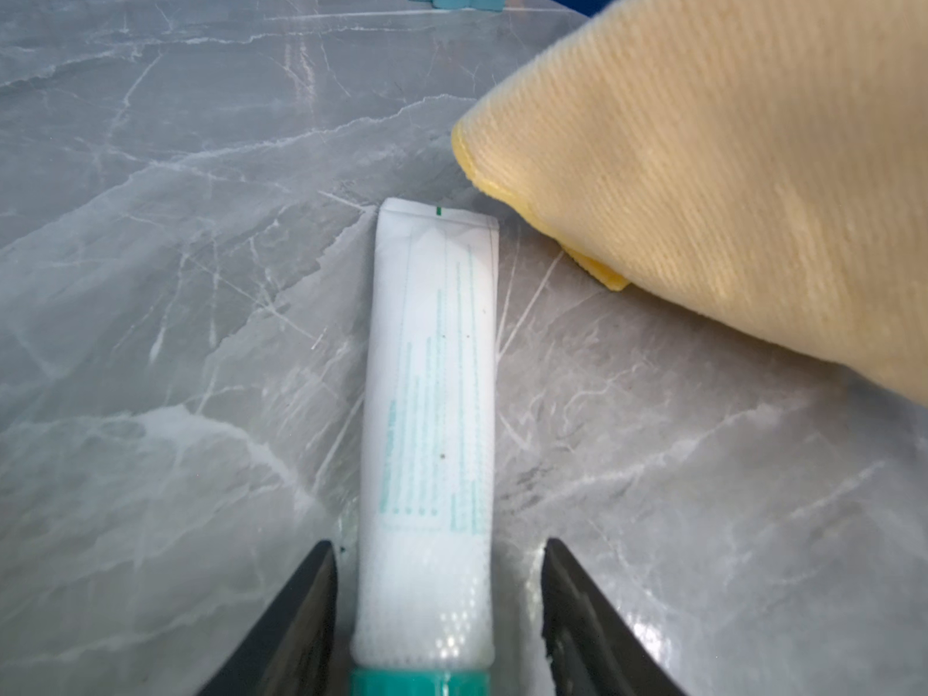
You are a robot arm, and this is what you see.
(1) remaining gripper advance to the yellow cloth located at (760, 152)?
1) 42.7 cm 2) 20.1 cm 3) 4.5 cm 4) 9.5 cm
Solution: 3
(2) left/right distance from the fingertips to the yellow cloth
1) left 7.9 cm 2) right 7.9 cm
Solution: 2
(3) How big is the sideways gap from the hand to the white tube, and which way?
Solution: Left 0.4 cm
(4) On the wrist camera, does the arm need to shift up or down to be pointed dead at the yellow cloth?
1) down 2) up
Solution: 2
